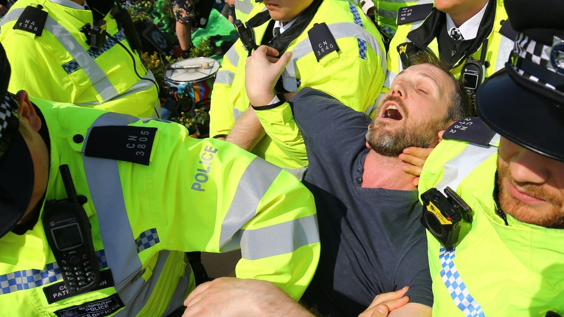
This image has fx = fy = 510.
So how long's the police radio located at x=71, y=240?
1. 0.279 metres 2. 0.435 metres 3. 0.677 metres 4. 0.179 metres
4
Please report the distance between the lens and the police radio located at x=71, y=240.
1. 0.718 metres 2. 2.287 metres 3. 1.281 metres 4. 4.083 metres
1
Planning a pinch grasp on the police radio located at x=71, y=240: how wide is it?
1. 0.063 metres 2. 0.167 metres 3. 0.102 metres 4. 0.272 metres
1
